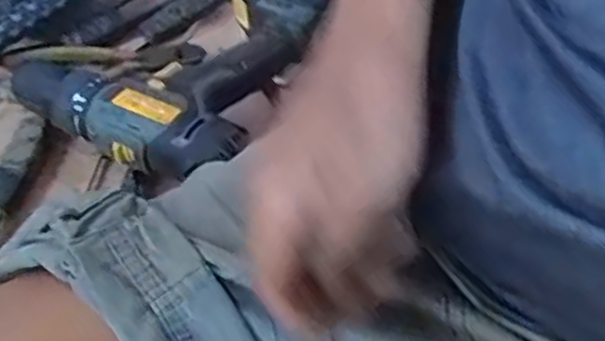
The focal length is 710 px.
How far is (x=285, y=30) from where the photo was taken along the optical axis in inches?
21.19

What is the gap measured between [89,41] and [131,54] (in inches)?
1.54

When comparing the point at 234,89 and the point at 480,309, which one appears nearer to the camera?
the point at 480,309

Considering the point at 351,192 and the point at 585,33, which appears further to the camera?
the point at 351,192

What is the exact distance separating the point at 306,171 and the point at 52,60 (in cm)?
38.9

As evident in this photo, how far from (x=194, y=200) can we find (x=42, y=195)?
180 millimetres

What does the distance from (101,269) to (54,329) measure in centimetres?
3.6

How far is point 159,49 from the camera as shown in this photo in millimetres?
610

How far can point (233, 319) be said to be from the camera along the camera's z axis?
13.55 inches

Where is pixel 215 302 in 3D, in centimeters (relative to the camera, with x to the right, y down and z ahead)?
(-4.2, 6.3, 34.3)

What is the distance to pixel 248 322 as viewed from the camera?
0.35 m

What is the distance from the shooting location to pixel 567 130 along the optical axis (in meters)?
0.25

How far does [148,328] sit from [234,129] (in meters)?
0.17

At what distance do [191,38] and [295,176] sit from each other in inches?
15.71

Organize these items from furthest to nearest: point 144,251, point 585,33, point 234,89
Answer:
point 234,89
point 144,251
point 585,33

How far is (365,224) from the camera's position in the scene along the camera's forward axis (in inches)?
11.09

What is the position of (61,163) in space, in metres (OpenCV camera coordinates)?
(-0.187, -0.005, 0.535)

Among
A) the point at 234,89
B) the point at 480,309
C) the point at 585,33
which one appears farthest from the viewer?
the point at 234,89

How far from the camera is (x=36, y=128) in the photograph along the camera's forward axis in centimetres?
52.9

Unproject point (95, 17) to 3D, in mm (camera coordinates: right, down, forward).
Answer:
(-187, -138, 620)

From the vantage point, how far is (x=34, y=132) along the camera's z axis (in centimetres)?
52.7

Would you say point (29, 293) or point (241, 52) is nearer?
point (29, 293)

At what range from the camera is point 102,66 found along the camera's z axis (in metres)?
0.58
